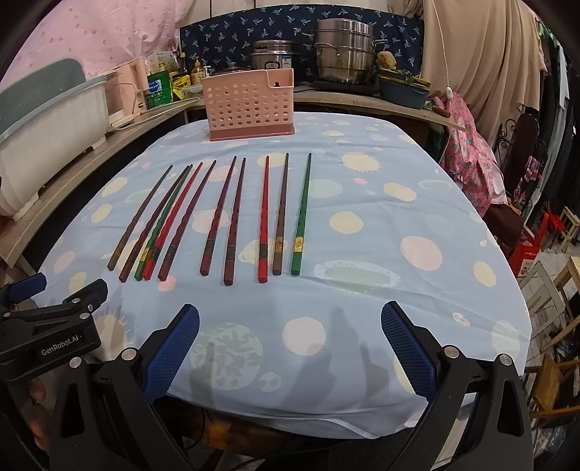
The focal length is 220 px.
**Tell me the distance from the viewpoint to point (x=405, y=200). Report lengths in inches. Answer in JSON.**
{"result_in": 10.1}

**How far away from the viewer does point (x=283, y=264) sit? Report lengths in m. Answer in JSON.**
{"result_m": 0.193}

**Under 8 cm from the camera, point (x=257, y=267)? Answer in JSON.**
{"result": false}

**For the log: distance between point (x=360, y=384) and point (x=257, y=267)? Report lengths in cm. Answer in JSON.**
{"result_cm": 12.4}

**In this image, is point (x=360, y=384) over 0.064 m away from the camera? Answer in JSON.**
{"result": true}

